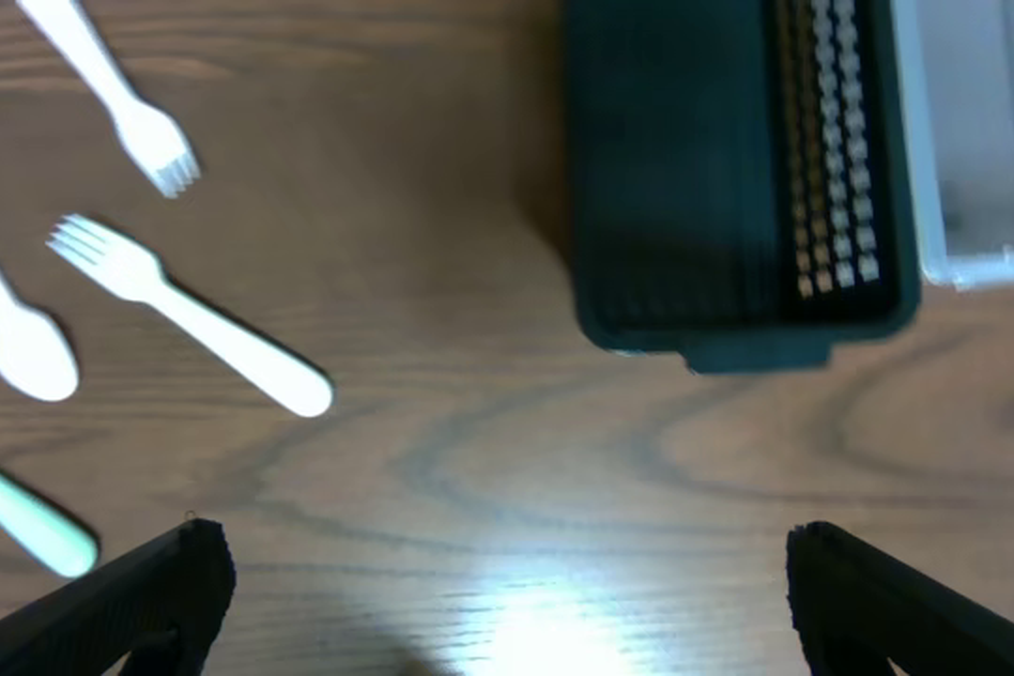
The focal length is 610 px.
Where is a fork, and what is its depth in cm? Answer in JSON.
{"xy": [186, 310], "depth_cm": 31.0}
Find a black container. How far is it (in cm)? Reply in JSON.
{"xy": [740, 190], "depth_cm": 30.9}
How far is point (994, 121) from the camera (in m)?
0.315
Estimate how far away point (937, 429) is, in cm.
30.4
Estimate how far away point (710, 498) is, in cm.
30.3
